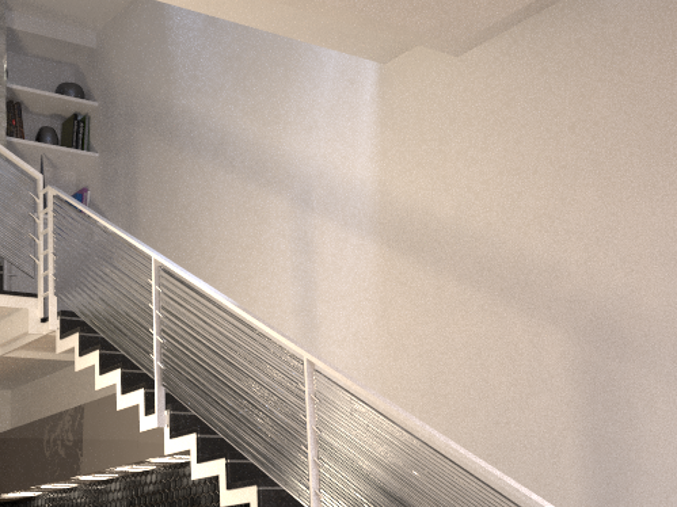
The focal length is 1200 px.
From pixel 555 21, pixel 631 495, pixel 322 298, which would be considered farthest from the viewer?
pixel 322 298

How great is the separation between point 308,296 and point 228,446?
1221 mm

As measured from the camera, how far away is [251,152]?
8125 millimetres

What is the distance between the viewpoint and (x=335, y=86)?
742 cm

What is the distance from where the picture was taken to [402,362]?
6576 millimetres

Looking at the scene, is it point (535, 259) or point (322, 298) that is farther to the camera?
point (322, 298)

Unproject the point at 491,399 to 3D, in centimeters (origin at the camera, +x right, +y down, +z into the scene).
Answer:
(77, 73, 597)

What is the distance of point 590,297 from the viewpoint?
552 centimetres

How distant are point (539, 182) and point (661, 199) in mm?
777

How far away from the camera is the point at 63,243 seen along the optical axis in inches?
319

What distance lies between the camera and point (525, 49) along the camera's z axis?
20.0 ft

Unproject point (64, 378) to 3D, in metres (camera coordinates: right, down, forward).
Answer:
(-2.30, 1.06, 10.17)

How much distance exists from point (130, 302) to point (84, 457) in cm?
214

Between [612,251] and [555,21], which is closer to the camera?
[612,251]

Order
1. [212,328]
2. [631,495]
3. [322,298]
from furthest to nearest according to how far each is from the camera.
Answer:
1. [322,298]
2. [212,328]
3. [631,495]

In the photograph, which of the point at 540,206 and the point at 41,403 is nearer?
the point at 540,206

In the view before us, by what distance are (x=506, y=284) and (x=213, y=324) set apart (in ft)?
5.15

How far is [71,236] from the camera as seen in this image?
8.00 meters

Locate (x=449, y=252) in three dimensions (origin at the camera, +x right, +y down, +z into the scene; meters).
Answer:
(0.59, 0.00, 6.37)

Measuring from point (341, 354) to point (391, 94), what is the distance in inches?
60.2

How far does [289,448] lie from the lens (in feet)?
18.6

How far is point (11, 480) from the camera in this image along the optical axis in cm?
993

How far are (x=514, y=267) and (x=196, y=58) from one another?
12.5 ft
